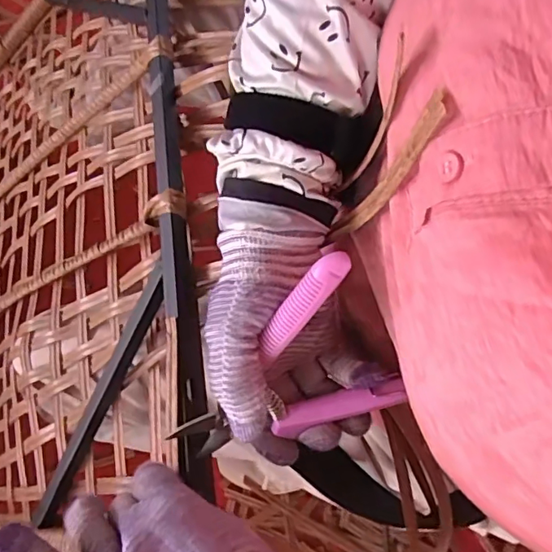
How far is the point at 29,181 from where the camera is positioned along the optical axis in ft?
1.822

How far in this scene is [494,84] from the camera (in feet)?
0.555

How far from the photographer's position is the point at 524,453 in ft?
0.523

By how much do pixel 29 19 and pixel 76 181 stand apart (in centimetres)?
29.4

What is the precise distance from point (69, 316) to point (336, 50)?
329 millimetres

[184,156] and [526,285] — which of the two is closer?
[526,285]

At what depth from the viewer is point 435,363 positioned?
8.32 inches

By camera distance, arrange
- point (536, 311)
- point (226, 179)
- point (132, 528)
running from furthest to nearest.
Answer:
point (226, 179), point (132, 528), point (536, 311)

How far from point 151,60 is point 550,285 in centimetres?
38.0

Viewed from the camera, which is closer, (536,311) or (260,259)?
(536,311)

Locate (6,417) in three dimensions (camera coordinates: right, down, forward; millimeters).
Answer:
(-264, 137, 476)

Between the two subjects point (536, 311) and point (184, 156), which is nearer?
point (536, 311)

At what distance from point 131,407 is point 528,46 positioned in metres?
0.370

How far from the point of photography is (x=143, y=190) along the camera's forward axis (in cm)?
44.1

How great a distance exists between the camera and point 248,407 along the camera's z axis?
24.0 centimetres

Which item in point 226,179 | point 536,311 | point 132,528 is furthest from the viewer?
point 226,179

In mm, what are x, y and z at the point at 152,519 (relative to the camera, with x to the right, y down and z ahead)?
(-58, 111, 233)

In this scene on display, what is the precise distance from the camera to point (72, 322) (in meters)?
0.444

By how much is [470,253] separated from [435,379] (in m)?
0.061

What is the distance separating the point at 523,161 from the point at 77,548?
244 mm

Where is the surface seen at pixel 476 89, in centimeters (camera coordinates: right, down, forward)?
(6.3, -6.0, 17.1)

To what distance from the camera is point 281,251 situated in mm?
263

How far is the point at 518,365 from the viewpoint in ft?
0.528
